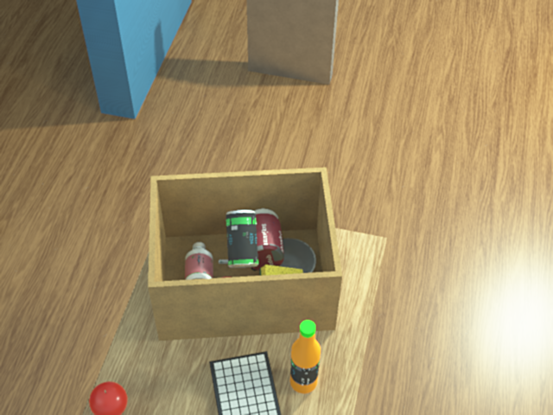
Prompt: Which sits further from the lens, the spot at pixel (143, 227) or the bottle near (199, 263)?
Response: The spot at pixel (143, 227).

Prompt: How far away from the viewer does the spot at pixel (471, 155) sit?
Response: 323 centimetres.

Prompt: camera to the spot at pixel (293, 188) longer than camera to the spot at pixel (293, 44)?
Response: Nope.

